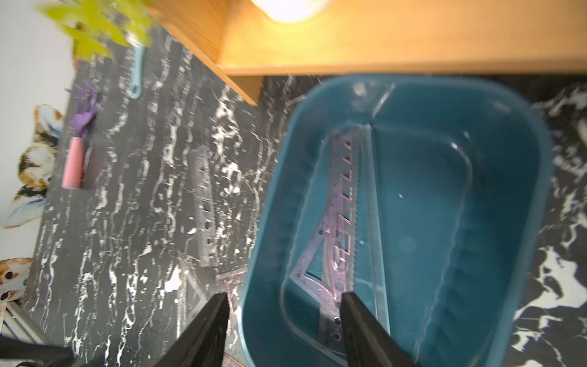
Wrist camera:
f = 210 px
> Lateral offset, tool tip to the purple-tinted straight ruler @ 345,203?
A. right: 6.1 cm B. left: 6.1 cm
A. right: 6.1 cm
> 20 cm forward along the gripper axis — would that still leave it short of the purple-tinted straight ruler @ 345,203?
A. Yes B. No
B. No
> How far off are the gripper fingertips from the purple-tinted set square @ 307,273?
A. 3.9 cm B. 7.2 cm C. 13.4 cm D. 24.9 cm
C. 13.4 cm
